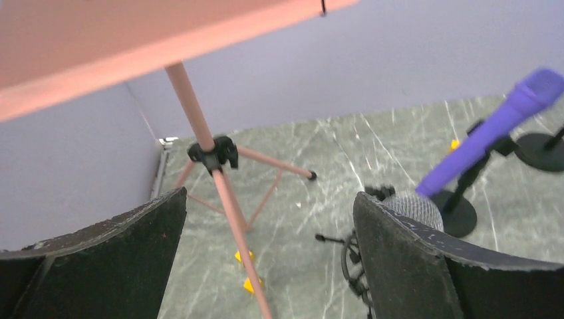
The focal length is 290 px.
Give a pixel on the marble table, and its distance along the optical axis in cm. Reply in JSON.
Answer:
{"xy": [179, 30], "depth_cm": 23.7}

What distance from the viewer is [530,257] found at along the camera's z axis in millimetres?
510

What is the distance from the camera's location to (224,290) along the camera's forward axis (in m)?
0.529

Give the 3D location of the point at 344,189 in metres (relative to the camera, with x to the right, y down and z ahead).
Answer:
(0.141, 0.064, 0.646)

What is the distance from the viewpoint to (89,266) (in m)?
0.074

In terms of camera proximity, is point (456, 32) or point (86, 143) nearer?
point (86, 143)

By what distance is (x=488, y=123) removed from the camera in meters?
0.393

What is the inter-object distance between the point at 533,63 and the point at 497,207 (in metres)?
0.439

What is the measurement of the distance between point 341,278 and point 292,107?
45.0cm

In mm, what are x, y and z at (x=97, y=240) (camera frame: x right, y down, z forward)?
(-52, 22, 80)

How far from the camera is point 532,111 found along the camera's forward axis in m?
0.358

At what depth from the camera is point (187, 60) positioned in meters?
0.662

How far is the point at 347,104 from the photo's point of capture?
78.6 centimetres

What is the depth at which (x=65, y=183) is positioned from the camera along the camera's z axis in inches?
17.43

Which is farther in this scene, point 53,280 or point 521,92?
point 521,92

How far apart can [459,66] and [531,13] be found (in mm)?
166

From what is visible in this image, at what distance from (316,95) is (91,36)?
60.2 cm

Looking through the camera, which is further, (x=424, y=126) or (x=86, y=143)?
(x=424, y=126)
